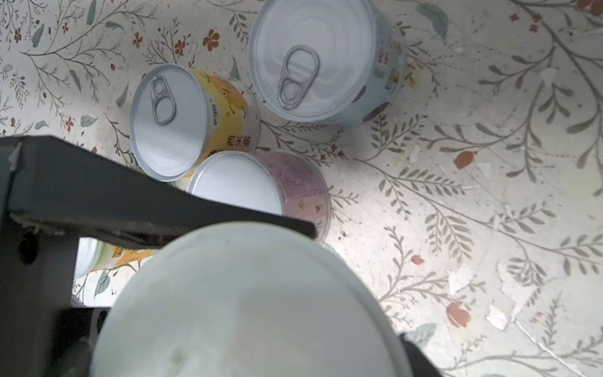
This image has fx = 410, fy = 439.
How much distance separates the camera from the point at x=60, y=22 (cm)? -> 41.7 cm.
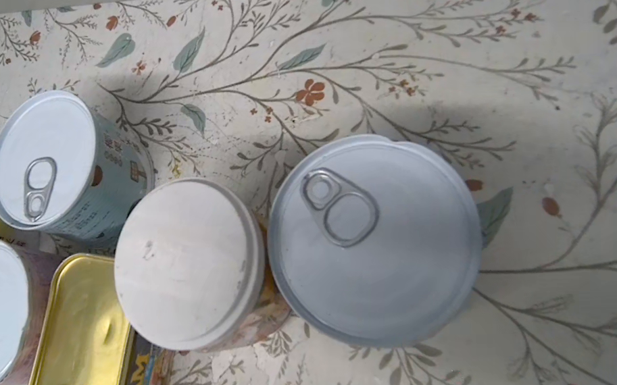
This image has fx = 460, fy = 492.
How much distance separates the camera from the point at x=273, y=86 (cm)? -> 27.3 cm.
